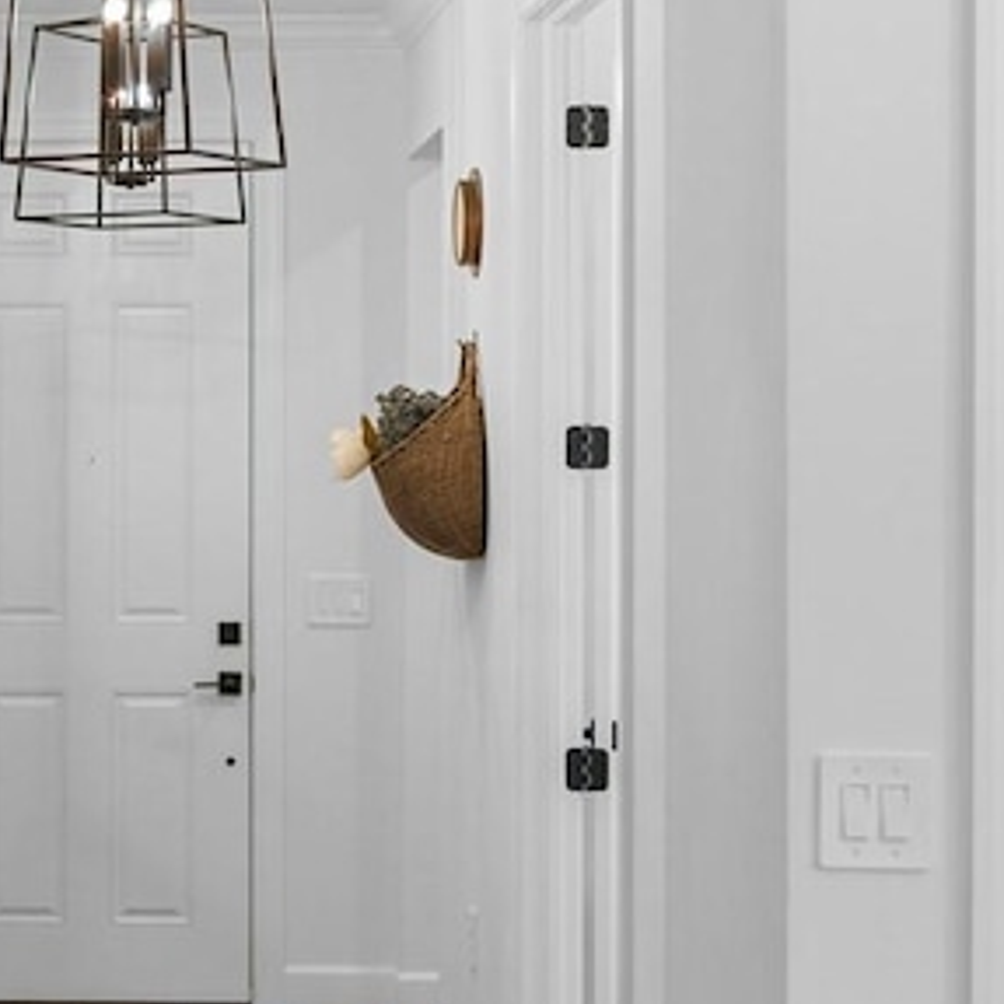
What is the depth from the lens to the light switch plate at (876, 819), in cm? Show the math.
Edge pixels: (876, 752), (876, 872)
Physical size across the line of sight ≈ 12.1 cm
Apparent size = 872 − 752 = 120 px
Focal length ≈ 2470 px
Depth = focal length × physical size ÷ apparent size = 2470 × 12.1 ÷ 120 = 249.1 cm
